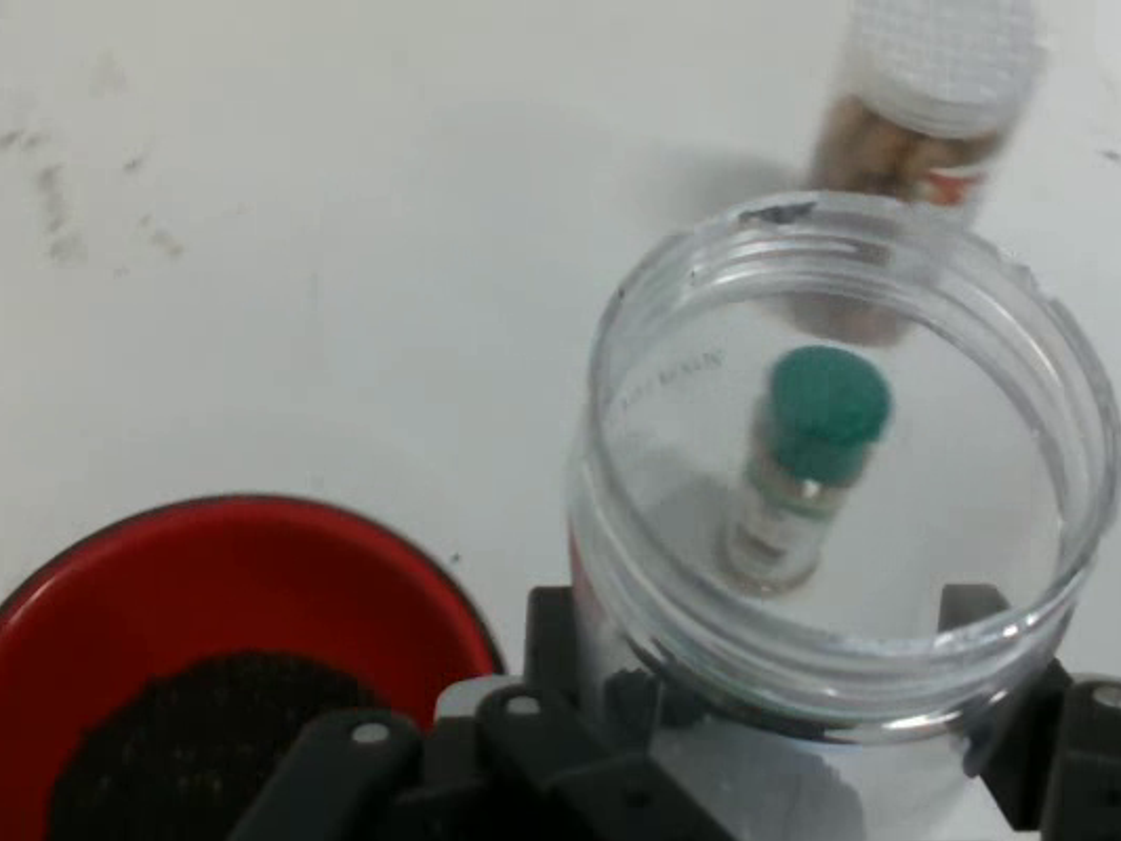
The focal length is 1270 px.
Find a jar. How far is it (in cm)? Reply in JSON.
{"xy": [934, 83], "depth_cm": 39.9}
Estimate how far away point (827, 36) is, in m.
0.574
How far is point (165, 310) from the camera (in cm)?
48.7
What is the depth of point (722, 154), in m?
0.538
